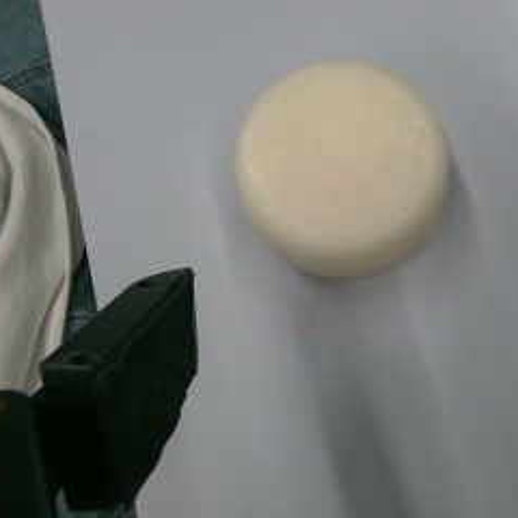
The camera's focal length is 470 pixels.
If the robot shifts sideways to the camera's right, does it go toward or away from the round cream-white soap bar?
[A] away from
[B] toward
B

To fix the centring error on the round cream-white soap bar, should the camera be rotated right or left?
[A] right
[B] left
A

